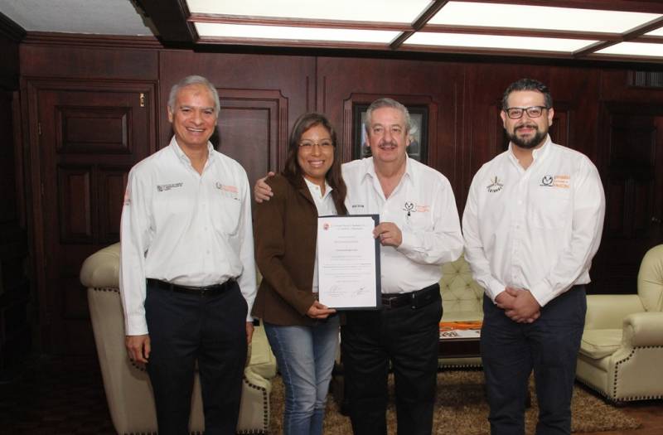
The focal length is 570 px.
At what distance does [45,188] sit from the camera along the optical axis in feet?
15.4

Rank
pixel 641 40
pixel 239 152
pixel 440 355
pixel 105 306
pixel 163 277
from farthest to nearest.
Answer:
pixel 239 152
pixel 641 40
pixel 440 355
pixel 105 306
pixel 163 277

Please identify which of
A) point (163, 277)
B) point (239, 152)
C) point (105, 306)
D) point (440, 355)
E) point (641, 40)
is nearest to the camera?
point (163, 277)

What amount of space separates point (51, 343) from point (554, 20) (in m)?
4.55

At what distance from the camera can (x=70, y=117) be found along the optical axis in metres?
4.67

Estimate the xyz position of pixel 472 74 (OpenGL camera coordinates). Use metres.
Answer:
(1.25, 1.26, -5.02)

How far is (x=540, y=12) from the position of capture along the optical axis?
3.42m

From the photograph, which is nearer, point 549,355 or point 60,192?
point 549,355

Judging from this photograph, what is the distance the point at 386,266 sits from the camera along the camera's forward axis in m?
2.18

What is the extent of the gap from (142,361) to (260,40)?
289 cm

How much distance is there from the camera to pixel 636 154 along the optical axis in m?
5.37

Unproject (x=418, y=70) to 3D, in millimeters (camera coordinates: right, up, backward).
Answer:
(760, 1275, -4945)

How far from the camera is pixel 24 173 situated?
4.65 metres

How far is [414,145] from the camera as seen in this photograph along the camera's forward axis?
5.02m

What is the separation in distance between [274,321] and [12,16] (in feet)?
11.4

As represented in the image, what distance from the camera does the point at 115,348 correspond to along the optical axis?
2.90 metres

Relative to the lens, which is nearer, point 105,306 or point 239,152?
point 105,306

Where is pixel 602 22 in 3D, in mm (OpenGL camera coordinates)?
(1727, 1239, -3621)

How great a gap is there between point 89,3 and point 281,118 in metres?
1.69

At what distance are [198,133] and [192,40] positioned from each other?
2.38 meters

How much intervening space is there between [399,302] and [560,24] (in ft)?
8.27

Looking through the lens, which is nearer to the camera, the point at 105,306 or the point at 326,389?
the point at 326,389

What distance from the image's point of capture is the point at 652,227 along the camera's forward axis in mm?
5445
